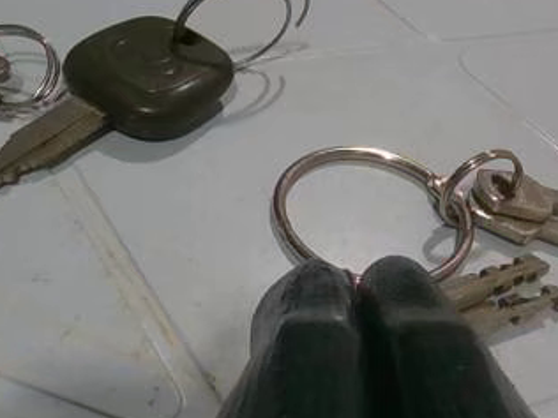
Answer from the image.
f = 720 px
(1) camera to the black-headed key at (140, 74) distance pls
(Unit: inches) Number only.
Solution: 6
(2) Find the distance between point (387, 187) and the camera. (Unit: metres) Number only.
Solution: 0.15
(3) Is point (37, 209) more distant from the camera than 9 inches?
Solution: No.
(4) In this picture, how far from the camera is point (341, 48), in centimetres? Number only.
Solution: 19
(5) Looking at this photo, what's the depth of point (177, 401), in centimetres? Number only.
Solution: 11
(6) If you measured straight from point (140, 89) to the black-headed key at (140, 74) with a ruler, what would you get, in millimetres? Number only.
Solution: 5
